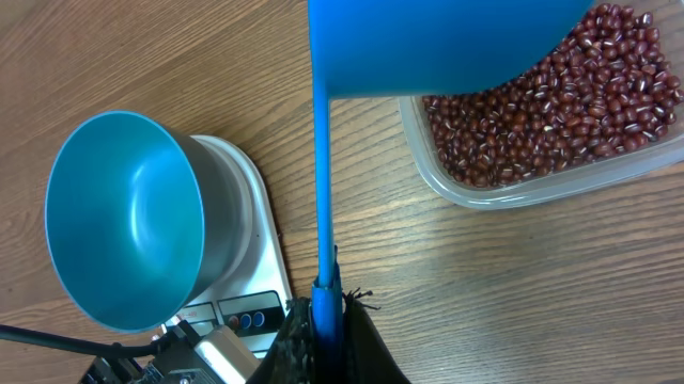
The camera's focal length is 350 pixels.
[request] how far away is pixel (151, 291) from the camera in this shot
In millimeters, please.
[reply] 306 millimeters
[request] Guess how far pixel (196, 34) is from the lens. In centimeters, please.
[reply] 35.8 centimeters
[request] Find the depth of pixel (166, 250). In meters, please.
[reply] 0.328 meters
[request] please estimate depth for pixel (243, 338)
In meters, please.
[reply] 0.325 meters
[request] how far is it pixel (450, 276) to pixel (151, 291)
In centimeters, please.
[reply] 25.8 centimeters
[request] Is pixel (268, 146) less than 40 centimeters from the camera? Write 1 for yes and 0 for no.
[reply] 1
